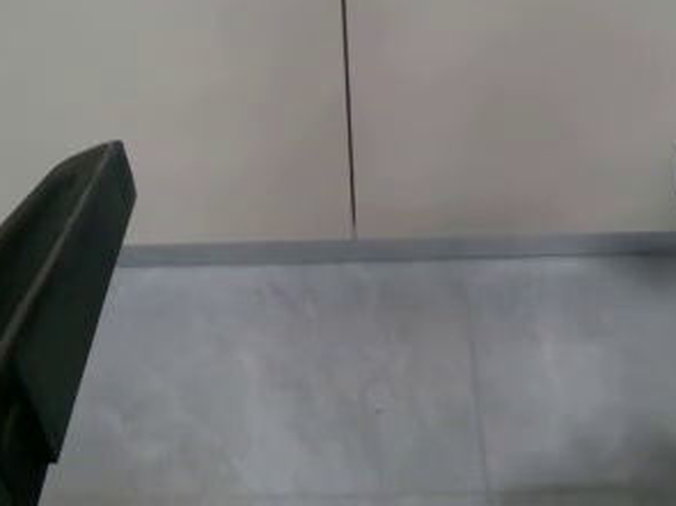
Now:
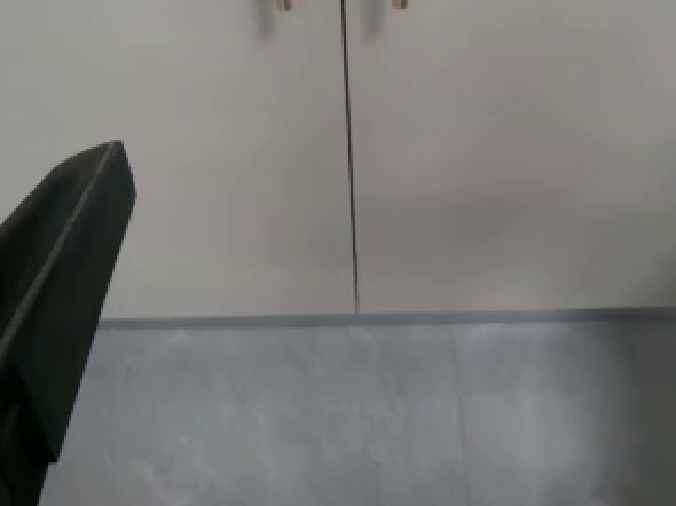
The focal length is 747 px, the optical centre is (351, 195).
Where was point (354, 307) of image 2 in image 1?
[351, 233]
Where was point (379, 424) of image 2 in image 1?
[379, 367]
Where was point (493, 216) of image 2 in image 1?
[510, 105]
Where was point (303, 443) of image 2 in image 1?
[292, 387]
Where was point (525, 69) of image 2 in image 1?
out of view
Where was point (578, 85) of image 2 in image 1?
out of view
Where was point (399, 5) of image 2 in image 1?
out of view
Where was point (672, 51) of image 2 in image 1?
out of view
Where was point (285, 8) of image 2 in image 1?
out of view
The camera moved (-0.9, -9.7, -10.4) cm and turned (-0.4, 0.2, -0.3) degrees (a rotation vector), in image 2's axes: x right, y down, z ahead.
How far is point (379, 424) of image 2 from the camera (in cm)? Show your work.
In image 1: (379, 367)
Lens distortion: small
With the camera's turn undone = (379, 367) rotated by (0.4, -0.2, 0.3) degrees = (375, 362)
Shift in y = 362 - 424 = -62 px
Pixels from centre = 362 - 195 = 167 px
Depth = (focal length · move down - pixels from centre · move ahead) / shift = (747 · (-9.7) - 167 · (-10.4)) / (-62) = (-7245.9 - (-1736.8)) / (-62) = -5509.1 / (-62) = 88.9 cm
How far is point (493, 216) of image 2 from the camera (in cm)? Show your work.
In image 1: (510, 105)
Lens distortion: small
With the camera's turn undone = (510, 105) rotated by (0.4, -0.2, 0.3) degrees = (508, 101)
Shift in y = 101 - 216 = -115 px
Pixels from centre = 101 - 195 = -94 px
Depth = (focal length · move down - pixels from centre · move ahead) / shift = (747 · (-9.7) - (-94) · (-10.4)) / (-115) = (-7245.9 - 977.6) / (-115) = -8223.5 / (-115) = 71.5 cm
